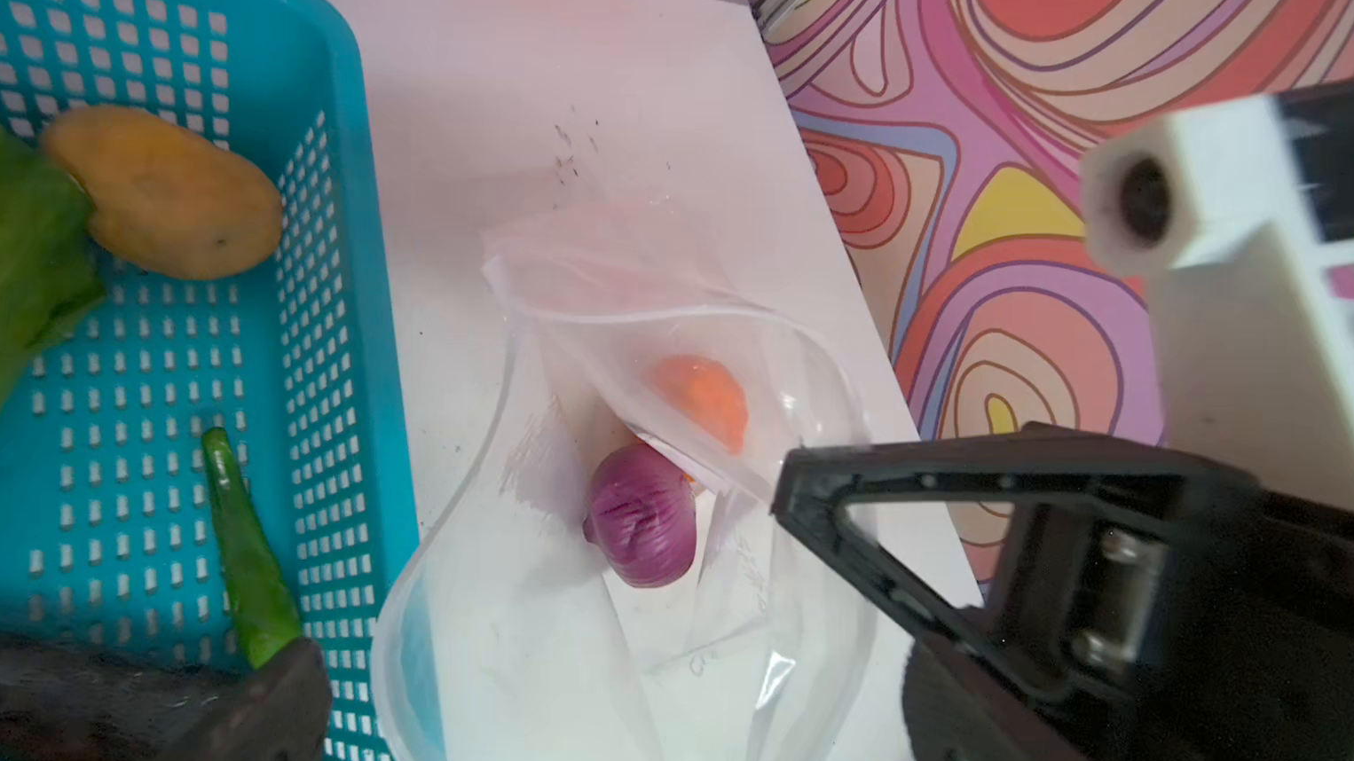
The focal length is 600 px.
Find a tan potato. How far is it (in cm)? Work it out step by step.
Pixel: (186, 207)
Endpoints: (126, 260), (188, 131)
Span in the image = √((188 - 126)² + (260 - 131)²) = 143 px
True span ≈ 5.9 cm
Depth = focal length · true span / span in the image = 600 · 5.9 / 143 = 24.8 cm
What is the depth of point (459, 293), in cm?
37.3
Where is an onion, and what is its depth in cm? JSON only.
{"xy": [641, 525], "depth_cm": 31.5}
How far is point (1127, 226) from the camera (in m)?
0.149
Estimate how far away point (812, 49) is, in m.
0.688
